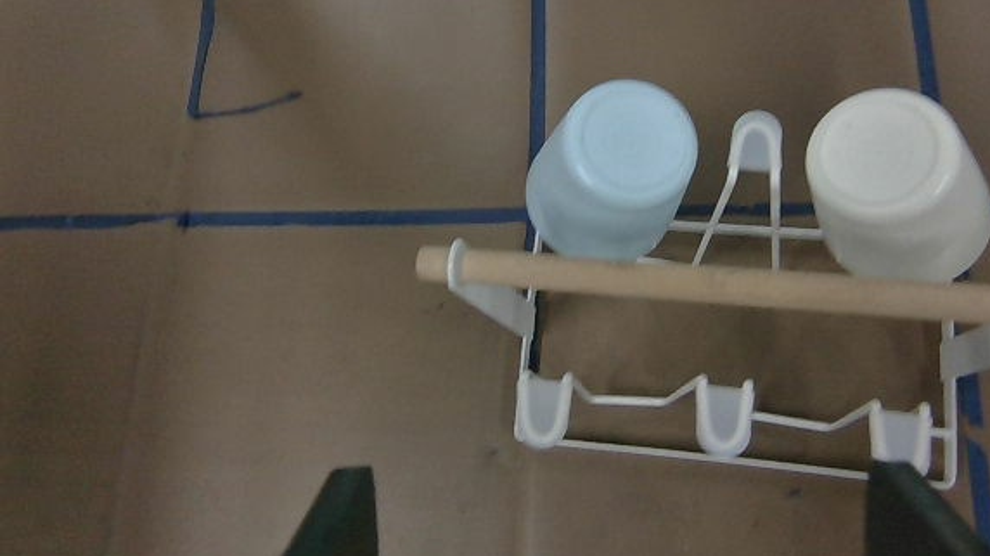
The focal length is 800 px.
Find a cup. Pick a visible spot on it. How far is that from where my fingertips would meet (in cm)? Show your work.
Where the fingertips would meet: at (617, 488), depth ≈ 16.0 cm
Cup: at (610, 175), depth ≈ 32.8 cm
Forward = object depth - fingertip depth = 32.8 - 16.0 = 16.8 cm
Right of the fingertips ≈ 0.8 cm
Down from the fingertips ≈ -6.5 cm
Total distance = √(forward² + right² + down²) = √(16.8² + 0.8² + (-6.5)²) = 18.0 cm
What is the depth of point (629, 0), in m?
0.522
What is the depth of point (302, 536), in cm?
12.0
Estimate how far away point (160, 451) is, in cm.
48.6
